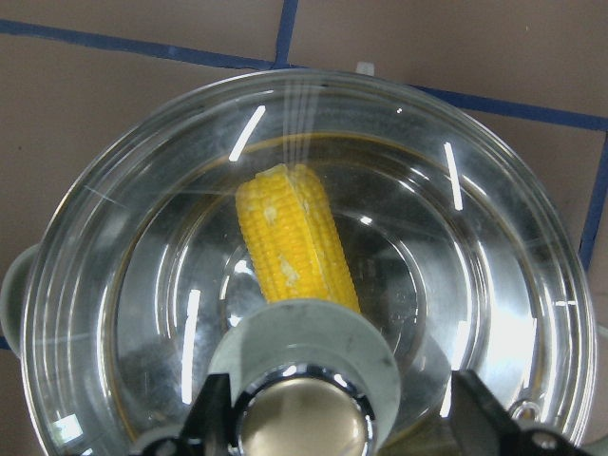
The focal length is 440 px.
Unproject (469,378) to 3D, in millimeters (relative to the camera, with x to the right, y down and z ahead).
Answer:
(52, 48, 140)

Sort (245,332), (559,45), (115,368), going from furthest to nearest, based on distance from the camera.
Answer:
(559,45), (115,368), (245,332)

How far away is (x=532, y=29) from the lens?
12.04 inches

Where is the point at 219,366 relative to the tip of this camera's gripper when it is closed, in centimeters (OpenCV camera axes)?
(-4.3, -0.7, 0.2)

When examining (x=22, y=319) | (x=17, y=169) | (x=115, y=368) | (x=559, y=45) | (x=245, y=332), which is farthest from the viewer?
(x=17, y=169)

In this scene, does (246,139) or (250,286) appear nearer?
(246,139)

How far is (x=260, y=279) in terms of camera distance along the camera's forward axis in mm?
246

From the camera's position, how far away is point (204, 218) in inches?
9.98

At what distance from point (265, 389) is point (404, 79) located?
0.248 meters

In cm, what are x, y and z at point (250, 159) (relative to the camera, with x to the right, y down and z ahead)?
(-2.7, -3.4, 21.5)

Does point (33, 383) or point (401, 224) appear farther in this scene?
point (401, 224)

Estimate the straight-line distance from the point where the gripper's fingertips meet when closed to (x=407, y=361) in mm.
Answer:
138

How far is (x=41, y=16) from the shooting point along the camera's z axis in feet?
1.051

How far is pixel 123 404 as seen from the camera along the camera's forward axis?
22.2 cm

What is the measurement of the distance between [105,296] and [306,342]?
0.359 ft

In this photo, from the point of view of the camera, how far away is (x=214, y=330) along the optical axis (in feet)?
0.921

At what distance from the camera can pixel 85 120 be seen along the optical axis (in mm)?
325

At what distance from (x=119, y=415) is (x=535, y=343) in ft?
0.670

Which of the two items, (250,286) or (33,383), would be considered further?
(250,286)

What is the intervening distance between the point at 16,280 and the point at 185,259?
8.7cm

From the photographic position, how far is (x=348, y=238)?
283 millimetres

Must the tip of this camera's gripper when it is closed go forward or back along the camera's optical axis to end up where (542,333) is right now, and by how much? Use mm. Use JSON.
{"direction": "forward", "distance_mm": 44}

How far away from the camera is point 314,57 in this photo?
0.314 metres

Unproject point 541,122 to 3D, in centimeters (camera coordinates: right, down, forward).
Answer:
(16.6, -7.5, 31.1)

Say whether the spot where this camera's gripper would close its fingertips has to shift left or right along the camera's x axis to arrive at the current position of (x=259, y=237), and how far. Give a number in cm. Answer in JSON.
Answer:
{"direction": "left", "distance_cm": 3.6}

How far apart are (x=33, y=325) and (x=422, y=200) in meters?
0.202

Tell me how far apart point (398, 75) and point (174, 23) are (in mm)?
164
